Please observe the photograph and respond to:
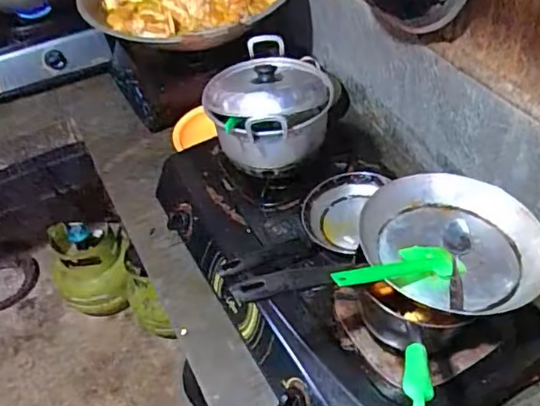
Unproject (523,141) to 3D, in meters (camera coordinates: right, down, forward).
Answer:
(0.389, -0.093, 0.834)

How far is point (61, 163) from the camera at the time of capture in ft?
6.146

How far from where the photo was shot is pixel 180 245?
1.052 metres

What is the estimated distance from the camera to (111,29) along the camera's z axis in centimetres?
109.3

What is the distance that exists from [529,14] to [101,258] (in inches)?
47.62

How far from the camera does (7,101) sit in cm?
127.1

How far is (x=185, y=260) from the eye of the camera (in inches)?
41.30

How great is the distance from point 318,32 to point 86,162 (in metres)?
0.947

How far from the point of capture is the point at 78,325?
1656 millimetres

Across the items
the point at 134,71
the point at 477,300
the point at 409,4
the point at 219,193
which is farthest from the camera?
the point at 134,71

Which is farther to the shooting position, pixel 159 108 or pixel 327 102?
pixel 159 108

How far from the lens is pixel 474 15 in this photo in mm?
807

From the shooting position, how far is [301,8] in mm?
1133

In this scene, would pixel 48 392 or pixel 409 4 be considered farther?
pixel 48 392

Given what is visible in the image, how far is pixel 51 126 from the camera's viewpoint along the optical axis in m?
1.282

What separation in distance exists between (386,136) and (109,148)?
61.6cm

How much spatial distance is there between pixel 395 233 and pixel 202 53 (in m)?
0.611

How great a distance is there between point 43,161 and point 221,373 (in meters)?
1.239

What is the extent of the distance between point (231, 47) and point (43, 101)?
0.455 meters

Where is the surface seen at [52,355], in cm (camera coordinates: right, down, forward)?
(-60.9, 43.1, 161.9)

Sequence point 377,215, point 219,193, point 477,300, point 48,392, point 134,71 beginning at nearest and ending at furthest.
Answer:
point 477,300, point 377,215, point 219,193, point 134,71, point 48,392

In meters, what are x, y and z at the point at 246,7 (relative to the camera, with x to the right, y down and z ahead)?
(-0.043, -0.379, 1.137)
